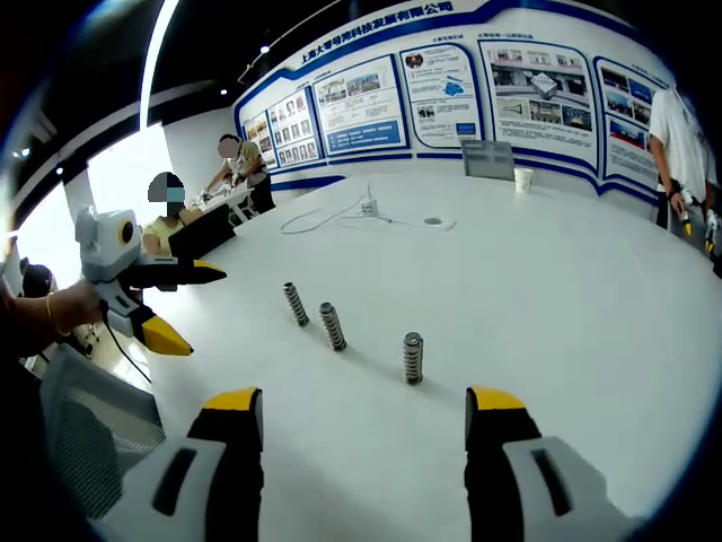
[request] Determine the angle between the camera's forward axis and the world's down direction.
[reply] 59°
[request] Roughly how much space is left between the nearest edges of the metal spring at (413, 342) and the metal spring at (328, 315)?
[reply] 8 centimeters
